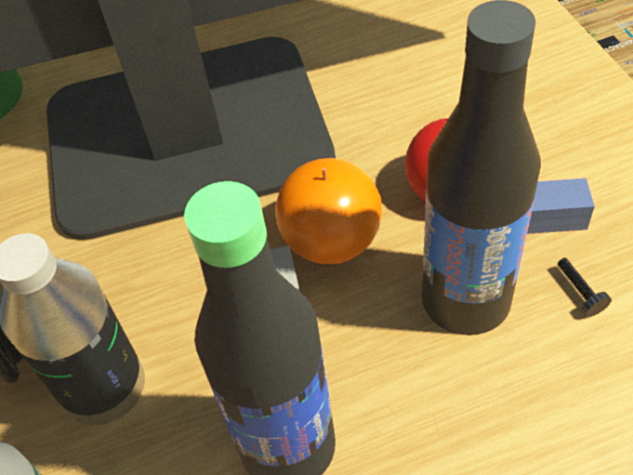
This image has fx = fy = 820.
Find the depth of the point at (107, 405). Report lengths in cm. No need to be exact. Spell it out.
fifty centimetres
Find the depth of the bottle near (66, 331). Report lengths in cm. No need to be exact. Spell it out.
forty-four centimetres
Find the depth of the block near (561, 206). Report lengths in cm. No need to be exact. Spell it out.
fifty-six centimetres
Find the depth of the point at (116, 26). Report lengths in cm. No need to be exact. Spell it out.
fifty-four centimetres
